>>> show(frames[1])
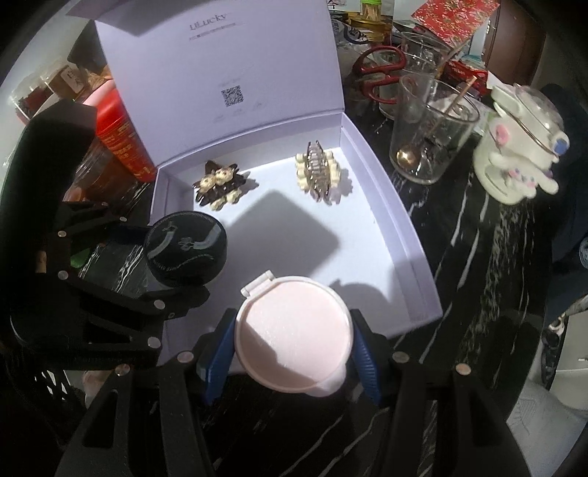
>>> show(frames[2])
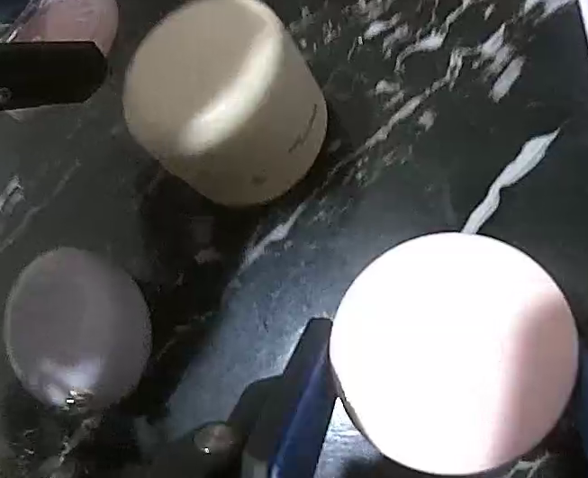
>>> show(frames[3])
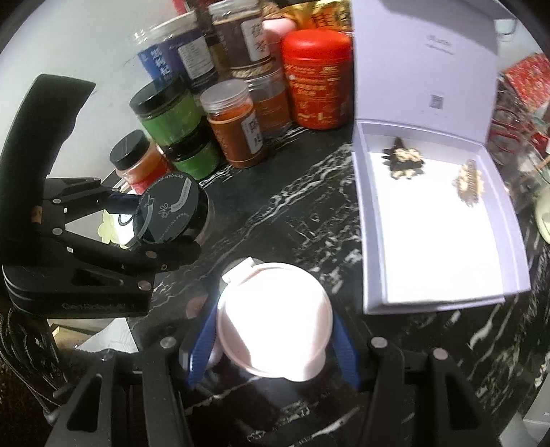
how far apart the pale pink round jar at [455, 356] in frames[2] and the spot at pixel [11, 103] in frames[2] 13.0 centimetres
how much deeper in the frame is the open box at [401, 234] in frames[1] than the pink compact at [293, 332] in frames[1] 6.9 centimetres
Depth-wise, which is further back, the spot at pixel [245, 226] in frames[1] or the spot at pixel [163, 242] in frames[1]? The spot at pixel [245, 226] in frames[1]
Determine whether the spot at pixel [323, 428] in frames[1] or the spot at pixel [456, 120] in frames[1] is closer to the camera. The spot at pixel [456, 120] in frames[1]
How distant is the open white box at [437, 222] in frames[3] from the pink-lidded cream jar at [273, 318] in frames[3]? 25.3 centimetres
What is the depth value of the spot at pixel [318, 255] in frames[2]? 17.0 centimetres
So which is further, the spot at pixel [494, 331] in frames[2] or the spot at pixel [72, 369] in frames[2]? The spot at pixel [72, 369] in frames[2]
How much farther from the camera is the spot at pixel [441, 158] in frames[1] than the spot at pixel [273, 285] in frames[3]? 6.9 centimetres
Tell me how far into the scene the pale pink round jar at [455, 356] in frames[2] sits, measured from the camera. 10.2 centimetres
